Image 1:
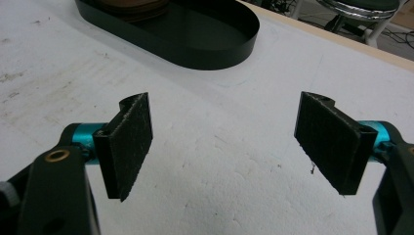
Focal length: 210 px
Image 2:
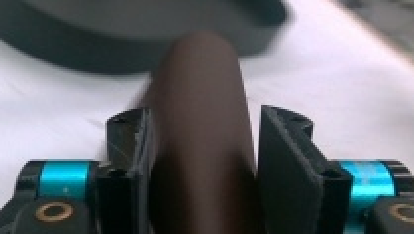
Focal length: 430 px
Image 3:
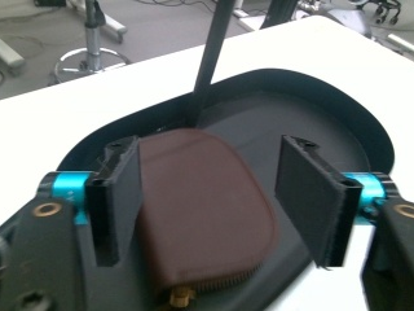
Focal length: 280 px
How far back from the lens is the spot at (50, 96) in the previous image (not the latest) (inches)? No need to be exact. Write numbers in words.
Nine inches.
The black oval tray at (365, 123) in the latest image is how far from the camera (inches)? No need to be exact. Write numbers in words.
Eleven inches.
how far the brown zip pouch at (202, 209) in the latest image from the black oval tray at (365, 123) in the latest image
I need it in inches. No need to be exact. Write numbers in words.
Eight inches.
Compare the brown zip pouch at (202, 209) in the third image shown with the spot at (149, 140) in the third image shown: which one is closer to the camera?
The brown zip pouch at (202, 209) in the third image shown.
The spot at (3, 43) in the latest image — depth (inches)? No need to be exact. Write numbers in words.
Forty-seven inches.
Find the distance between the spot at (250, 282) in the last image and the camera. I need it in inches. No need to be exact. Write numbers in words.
Seven inches.
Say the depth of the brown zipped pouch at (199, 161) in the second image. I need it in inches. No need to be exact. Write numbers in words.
Four inches.
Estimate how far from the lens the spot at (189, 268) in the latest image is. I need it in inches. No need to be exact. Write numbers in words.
Six inches.
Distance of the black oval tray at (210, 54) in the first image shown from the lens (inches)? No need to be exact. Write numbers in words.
Ten inches.
